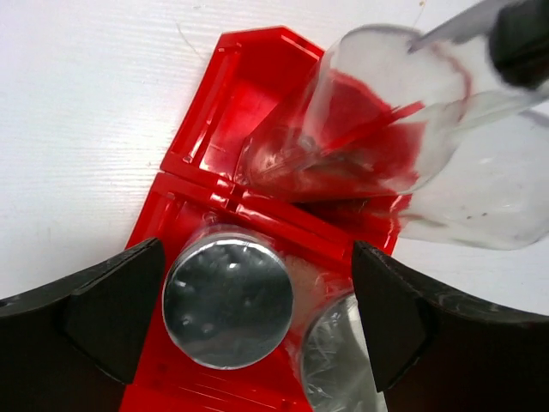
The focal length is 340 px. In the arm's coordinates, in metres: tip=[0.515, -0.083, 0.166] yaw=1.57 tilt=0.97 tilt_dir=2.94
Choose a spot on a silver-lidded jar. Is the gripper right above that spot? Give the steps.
Silver-lidded jar: at (227, 296)
Where the gripper would land: (255, 247)
Gap right in the image: about -0.013 m
Gap up in the image: about -0.020 m
Image right, in the arm's axes = (cos(yaw), sin(yaw)) = (cos(1.57), sin(1.57)) = (0.001, 1.000)
Image up, in the arm's axes = (-sin(yaw), cos(yaw)) = (-1.000, 0.001)
Move = gap right * image right + gap up * image up = -0.013 * (0.001, 1.000) + (-0.020) * (-1.000, 0.001) = (0.020, -0.013) m
New position = tip + move = (0.515, -0.083) + (0.020, -0.013) = (0.535, -0.096) m
Distance to move = sqrt(0.020^2 + (-0.013)^2) = 0.024 m
Lined up (within 0.02 m)? 0.024 >= 0.02, so no
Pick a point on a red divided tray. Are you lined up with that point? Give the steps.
Red divided tray: at (256, 66)
Where the gripper would land: (255, 247)
Gap right in the image: about 0.023 m
Gap up in the image: about 0.132 m
Image right, in the arm's axes = (cos(yaw), sin(yaw)) = (cos(1.57), sin(1.57)) = (0.001, 1.000)
Image up, in the arm's axes = (-sin(yaw), cos(yaw)) = (-1.000, 0.001)
Move = gap right * image right + gap up * image up = 0.023 * (0.001, 1.000) + 0.132 * (-1.000, 0.001) = (-0.132, 0.023) m
New position = tip + move = (0.515, -0.083) + (-0.132, 0.023) = (0.383, -0.060) m
Distance to move = sqrt((-0.132)^2 + 0.023^2) = 0.134 m
Lined up (within 0.02 m)? 0.134 >= 0.02, so no
